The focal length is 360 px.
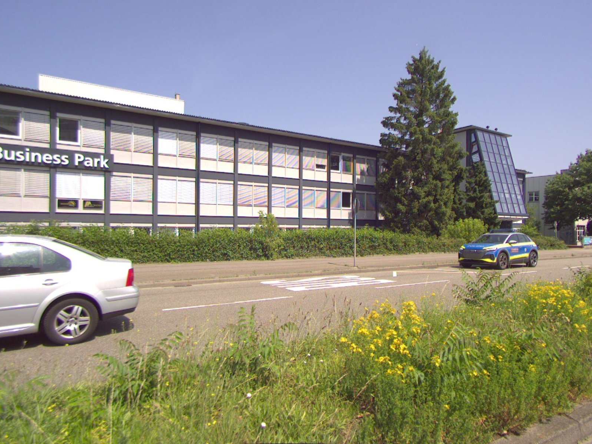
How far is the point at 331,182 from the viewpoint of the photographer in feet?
119

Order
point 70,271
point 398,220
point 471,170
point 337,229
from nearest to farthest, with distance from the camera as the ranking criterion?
point 70,271, point 337,229, point 398,220, point 471,170

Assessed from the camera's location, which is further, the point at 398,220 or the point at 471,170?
the point at 471,170

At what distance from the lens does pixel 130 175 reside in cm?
2647

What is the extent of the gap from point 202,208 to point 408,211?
17.6m

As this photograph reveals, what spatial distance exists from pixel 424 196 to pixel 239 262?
68.8ft

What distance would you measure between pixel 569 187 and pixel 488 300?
67.0 metres

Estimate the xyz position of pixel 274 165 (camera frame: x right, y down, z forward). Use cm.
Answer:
(-194, -484, 3290)

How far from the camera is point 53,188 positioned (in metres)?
23.9

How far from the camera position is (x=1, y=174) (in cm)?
2261

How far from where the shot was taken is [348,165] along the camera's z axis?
123 ft

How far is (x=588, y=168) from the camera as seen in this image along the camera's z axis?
5890 centimetres

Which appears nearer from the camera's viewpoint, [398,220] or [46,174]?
[46,174]

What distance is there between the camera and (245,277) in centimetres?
1199

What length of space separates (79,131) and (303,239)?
17602 millimetres

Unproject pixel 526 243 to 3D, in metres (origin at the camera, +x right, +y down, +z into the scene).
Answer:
(10.99, 0.98, 17.55)

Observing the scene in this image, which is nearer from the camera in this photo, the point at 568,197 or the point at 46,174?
the point at 46,174

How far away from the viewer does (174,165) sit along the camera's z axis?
2813 centimetres

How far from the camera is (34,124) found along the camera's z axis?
23.5 metres

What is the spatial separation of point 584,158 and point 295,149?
2239 inches

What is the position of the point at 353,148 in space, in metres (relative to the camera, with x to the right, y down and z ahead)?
(5.85, -7.23, 37.55)

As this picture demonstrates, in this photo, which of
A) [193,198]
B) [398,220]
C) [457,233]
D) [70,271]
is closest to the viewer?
[70,271]

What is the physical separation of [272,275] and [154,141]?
1936cm
